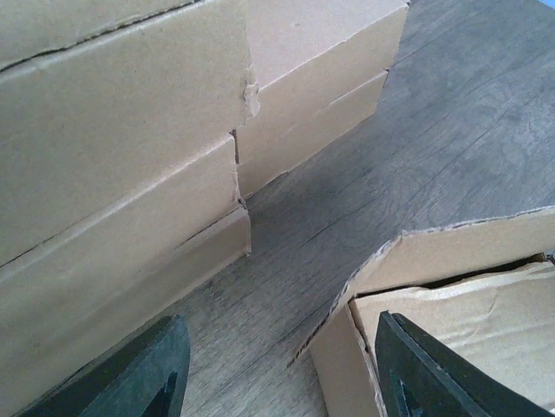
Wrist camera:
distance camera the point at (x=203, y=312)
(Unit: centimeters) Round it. 24 centimeters.
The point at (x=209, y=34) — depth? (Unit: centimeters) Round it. 11 centimeters.
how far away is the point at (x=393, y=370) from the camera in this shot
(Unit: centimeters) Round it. 8 centimeters.
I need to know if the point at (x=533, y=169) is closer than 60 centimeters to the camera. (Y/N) Y.
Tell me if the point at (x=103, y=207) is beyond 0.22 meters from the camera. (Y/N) N.
